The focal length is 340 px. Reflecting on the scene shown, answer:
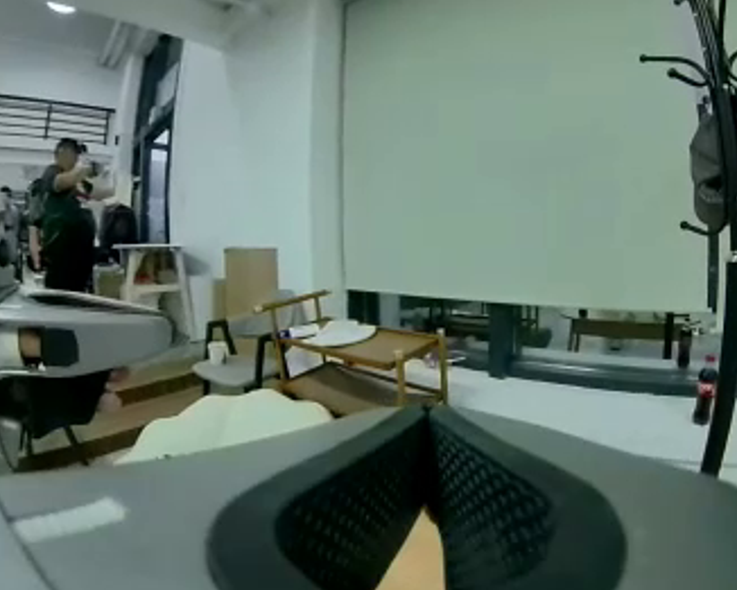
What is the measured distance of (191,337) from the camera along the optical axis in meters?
2.58

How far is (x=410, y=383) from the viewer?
146.0 centimetres

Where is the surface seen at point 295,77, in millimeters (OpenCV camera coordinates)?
(-451, -1183, 1673)

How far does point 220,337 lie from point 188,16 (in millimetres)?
2200

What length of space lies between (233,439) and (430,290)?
3.283ft

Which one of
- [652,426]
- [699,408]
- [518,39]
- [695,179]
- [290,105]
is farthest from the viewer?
[290,105]

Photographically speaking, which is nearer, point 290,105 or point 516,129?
point 516,129

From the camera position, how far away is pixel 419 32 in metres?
1.32

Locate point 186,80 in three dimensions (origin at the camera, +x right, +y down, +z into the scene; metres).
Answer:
(-1.848, -1.971, 2.780)

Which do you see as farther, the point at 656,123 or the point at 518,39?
the point at 518,39

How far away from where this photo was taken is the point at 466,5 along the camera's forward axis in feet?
3.71

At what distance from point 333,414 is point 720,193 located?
131.1 cm

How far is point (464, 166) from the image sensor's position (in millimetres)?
1304

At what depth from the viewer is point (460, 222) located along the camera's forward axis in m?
1.37

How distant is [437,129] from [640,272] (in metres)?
1.01

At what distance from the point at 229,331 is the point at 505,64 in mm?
1843

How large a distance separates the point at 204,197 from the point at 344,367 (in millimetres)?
1905

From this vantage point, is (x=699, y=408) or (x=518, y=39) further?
(x=518, y=39)

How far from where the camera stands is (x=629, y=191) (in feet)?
2.94

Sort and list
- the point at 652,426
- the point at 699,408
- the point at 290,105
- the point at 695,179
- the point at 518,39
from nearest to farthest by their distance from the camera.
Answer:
the point at 695,179, the point at 699,408, the point at 652,426, the point at 518,39, the point at 290,105

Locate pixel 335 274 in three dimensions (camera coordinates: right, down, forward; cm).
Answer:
(-17.9, -10.8, 186.1)

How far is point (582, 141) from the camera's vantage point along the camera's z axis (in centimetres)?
96.6

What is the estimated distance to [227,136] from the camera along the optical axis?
2.25 meters
